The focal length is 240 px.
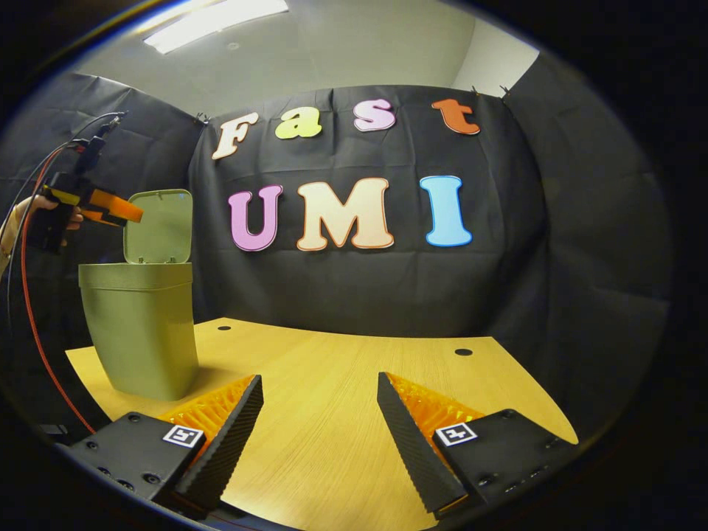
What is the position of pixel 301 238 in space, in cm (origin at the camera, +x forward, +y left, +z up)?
(88.1, 19.2, 11.7)

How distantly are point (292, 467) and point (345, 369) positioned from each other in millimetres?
352

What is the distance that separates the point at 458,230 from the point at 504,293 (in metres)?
0.299

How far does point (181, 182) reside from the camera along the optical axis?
3.099 ft

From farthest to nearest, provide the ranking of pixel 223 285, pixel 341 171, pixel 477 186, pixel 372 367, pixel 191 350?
pixel 223 285 → pixel 341 171 → pixel 477 186 → pixel 372 367 → pixel 191 350

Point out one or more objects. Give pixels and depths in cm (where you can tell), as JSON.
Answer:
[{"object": "wooden table", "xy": [329, 369], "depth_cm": 53.7}, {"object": "red cable", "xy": [29, 309]}, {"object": "bin", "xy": [140, 332], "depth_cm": 24.8}]

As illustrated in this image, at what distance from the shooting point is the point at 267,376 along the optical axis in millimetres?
470

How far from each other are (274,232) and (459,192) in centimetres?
70.9

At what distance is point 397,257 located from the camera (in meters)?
0.806

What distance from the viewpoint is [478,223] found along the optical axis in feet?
2.438

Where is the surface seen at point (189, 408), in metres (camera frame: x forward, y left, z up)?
(0.073, 0.074, -0.076)

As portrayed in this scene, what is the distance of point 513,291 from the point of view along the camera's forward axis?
723 millimetres

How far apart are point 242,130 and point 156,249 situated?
36.50 inches

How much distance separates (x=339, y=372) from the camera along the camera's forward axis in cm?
52.3

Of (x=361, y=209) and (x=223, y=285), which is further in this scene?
(x=223, y=285)

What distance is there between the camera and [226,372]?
18.01 inches

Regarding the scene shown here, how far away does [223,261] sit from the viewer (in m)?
0.972

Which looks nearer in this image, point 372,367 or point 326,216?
point 372,367
